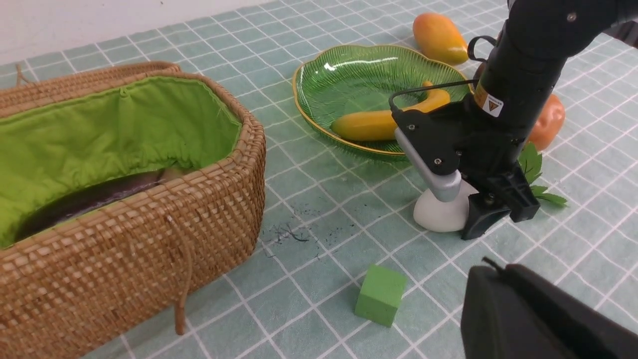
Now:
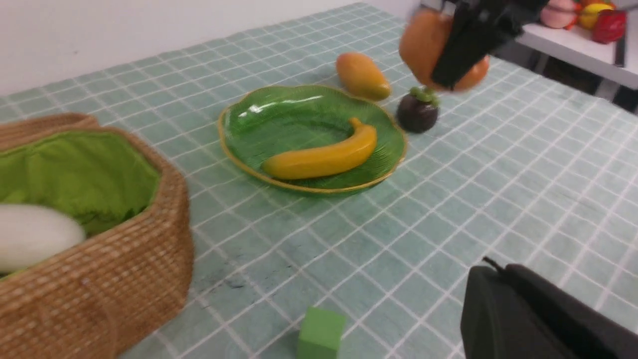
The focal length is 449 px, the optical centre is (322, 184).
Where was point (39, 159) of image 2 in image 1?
[130, 102]
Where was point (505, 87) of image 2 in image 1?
[593, 57]
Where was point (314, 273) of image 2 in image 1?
[376, 234]
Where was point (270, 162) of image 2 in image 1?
[340, 122]
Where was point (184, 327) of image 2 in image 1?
[252, 271]
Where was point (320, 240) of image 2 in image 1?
[385, 203]
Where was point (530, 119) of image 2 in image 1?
[618, 94]
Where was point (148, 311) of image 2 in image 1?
[222, 252]
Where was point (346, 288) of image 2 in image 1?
[408, 252]
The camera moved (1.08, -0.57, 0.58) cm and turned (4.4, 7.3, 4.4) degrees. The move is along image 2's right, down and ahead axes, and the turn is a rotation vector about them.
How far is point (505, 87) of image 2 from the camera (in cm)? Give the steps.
Same point in image 1: (593, 57)
Lens distortion: small
With the camera's turn undone = (593, 57) rotated by (-4.4, -7.3, -4.4) degrees = (508, 84)
Disparity in x = 508 − 505 = 3 px, too small to triangulate
Depth by eye ≈ 87.7 cm
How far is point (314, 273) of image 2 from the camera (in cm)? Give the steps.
Same point in image 1: (376, 234)
Lens distortion: small
With the camera's turn undone = (376, 234) rotated by (-4.4, -7.3, -4.4) degrees = (324, 267)
Disparity in x = 324 − 314 = 10 px
Pixels from centre = 324 − 322 = 2 px
Depth = (focal length × move right − pixels from centre × move ahead) / disparity = (449 × 1.08 − 2 × 0.58) / 10 = (484.92 − 1.16) / 10 = 483.76 / 10 = 48.4 cm
